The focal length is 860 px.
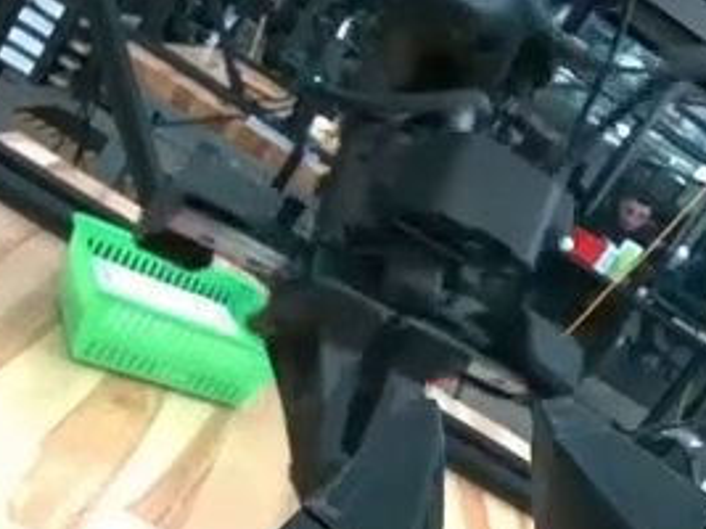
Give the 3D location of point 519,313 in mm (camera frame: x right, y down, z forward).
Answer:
(70, 20, 354)

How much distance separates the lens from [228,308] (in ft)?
2.181

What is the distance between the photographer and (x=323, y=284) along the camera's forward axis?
30.8 centimetres

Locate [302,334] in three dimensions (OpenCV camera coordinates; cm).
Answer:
(-1.8, 2.6, 32.4)

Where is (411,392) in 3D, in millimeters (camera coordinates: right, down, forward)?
(23, 49, 330)

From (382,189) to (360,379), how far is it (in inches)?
2.87

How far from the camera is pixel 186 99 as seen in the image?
1.705 metres

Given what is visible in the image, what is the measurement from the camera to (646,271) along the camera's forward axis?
175.14 inches

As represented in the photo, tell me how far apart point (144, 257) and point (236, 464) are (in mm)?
176

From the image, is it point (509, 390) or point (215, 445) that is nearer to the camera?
point (509, 390)

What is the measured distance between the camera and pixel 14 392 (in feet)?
1.580

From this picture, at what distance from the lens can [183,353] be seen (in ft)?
1.856

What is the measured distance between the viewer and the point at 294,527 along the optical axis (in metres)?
0.072

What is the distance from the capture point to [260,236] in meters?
0.324

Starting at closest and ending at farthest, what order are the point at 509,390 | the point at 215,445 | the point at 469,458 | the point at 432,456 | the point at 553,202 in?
the point at 432,456 < the point at 553,202 < the point at 509,390 < the point at 215,445 < the point at 469,458

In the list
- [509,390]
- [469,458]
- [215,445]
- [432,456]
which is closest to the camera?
[432,456]

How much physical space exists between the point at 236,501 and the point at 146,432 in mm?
67

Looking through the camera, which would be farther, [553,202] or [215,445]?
[215,445]

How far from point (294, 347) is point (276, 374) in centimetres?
1.4

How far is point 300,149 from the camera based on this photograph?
66.36 inches

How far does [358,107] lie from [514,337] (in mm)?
114

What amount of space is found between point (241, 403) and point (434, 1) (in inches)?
14.60
